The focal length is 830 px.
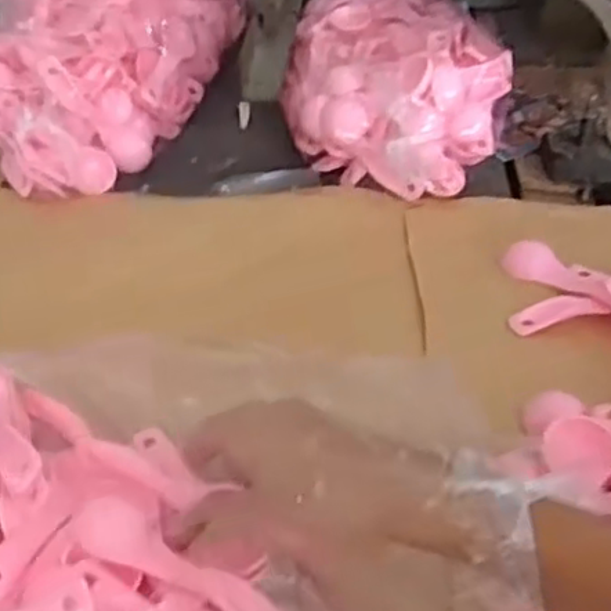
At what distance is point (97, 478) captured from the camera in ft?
1.36

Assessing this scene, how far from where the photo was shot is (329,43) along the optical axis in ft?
2.26

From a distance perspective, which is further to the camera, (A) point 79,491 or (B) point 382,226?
(B) point 382,226

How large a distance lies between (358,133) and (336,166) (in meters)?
0.04

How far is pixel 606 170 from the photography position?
656 mm

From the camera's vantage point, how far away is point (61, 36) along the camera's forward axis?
660mm

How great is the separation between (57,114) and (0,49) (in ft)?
0.30

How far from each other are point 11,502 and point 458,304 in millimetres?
314

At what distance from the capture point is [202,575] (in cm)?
36.9

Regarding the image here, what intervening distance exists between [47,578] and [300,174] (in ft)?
1.23

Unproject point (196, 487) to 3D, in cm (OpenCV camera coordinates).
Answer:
(-5.6, 9.3, 41.3)

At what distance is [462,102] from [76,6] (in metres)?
0.34

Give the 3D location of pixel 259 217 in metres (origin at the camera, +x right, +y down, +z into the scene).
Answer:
(-0.036, -0.066, 0.631)

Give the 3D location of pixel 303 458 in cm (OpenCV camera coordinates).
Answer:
(-0.1, 6.0, 32.2)

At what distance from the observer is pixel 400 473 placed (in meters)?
0.31

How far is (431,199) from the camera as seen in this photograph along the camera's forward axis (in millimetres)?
633

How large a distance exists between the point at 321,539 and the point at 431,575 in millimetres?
44

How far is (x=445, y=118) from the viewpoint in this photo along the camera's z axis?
616 mm

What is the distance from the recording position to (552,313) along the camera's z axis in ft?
1.71
